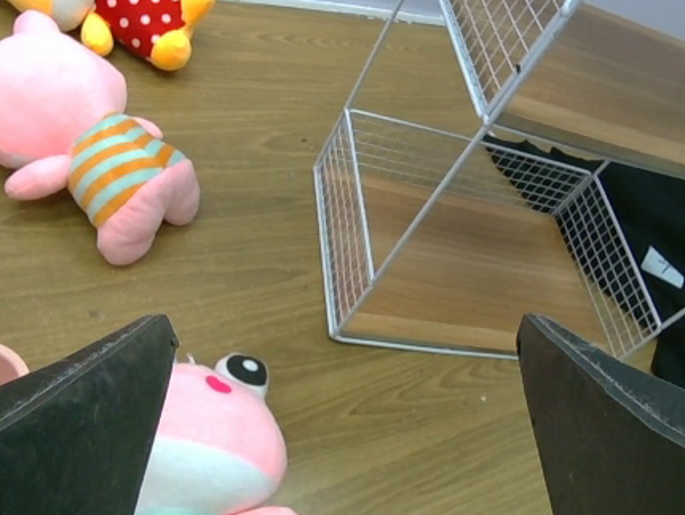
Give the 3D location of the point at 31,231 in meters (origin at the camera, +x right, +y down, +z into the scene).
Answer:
(-0.230, -0.020, 0.469)

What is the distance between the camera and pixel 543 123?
350mm

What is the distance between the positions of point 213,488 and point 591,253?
1.691ft

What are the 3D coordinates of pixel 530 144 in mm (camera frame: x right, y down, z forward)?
(244, -146, 799)

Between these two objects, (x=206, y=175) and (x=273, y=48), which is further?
(x=273, y=48)

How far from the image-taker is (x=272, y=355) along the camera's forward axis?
1.588 feet

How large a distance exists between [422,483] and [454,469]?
0.108 feet

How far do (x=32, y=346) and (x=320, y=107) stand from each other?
0.395 metres

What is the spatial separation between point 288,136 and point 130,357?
1.751 ft

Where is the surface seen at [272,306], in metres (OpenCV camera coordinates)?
(-0.057, 0.039, 0.512)

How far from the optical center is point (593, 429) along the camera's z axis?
0.331ft

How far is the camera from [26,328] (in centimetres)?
42.5

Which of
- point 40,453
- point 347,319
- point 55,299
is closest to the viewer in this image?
point 40,453

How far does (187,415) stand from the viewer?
0.339 m

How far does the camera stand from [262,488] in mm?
349

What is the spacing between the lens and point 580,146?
1.202 feet

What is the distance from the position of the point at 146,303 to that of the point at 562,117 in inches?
12.51

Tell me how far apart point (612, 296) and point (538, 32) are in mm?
444

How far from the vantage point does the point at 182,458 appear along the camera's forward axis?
0.328 metres

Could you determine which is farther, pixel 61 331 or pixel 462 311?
pixel 462 311

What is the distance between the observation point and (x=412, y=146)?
2.319 feet

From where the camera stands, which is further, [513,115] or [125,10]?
[125,10]

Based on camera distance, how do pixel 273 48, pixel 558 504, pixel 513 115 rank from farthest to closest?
1. pixel 273 48
2. pixel 513 115
3. pixel 558 504
